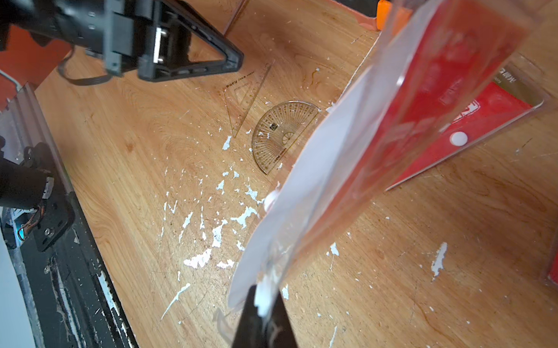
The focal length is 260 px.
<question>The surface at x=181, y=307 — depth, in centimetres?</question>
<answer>30.3 centimetres</answer>
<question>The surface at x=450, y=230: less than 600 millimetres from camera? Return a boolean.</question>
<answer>true</answer>
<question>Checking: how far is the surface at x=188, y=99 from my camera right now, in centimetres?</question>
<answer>38.4 centimetres</answer>
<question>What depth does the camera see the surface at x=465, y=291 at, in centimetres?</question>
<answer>23.2 centimetres</answer>
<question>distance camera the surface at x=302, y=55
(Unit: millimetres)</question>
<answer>341 millimetres</answer>
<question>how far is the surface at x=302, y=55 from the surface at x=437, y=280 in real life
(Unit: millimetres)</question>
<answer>277 millimetres</answer>
